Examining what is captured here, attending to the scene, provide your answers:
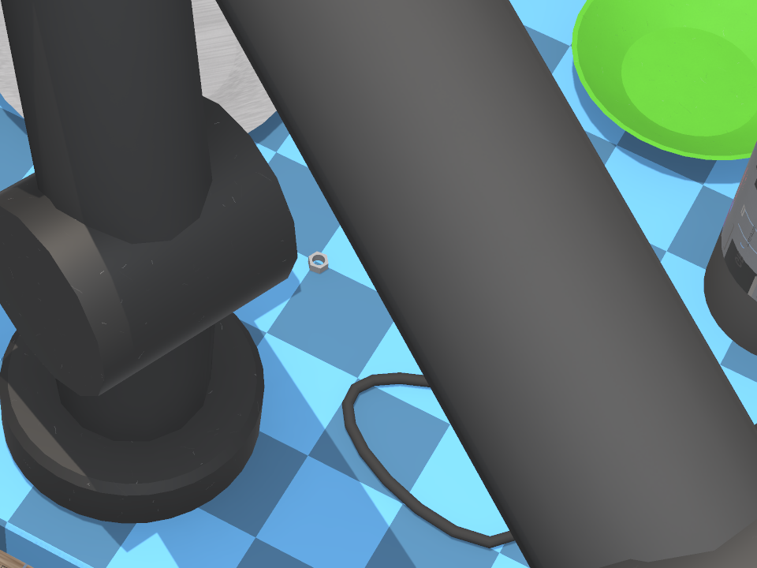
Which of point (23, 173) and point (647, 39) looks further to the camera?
point (647, 39)

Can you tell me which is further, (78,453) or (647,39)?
(647,39)

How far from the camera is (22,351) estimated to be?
3.348ft

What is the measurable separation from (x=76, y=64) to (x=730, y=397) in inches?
13.07

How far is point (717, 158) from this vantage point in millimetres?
1151

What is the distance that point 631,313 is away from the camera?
0.573 m

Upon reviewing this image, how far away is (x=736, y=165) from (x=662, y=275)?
60.3cm

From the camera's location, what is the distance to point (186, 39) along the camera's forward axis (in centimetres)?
83.4

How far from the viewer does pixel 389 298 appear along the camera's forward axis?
59.9 cm

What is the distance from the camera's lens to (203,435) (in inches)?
39.55

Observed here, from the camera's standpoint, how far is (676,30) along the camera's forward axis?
1.229 m

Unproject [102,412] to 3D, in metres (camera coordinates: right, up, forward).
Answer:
(-0.127, -0.060, 0.981)

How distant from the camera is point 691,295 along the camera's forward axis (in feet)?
3.693

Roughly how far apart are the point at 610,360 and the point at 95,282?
352mm

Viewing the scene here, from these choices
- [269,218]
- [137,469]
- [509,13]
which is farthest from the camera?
[137,469]

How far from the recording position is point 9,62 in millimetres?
1151

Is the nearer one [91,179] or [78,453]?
[91,179]

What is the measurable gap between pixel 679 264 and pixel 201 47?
0.290 meters

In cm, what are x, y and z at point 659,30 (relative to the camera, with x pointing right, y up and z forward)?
(16.2, 14.7, 122.7)

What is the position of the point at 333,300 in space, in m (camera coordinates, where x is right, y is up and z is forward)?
(-0.023, -0.008, 1.099)

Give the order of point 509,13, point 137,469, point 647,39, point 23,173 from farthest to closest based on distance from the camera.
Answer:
point 647,39 > point 23,173 > point 137,469 > point 509,13

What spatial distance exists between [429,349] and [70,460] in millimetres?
435
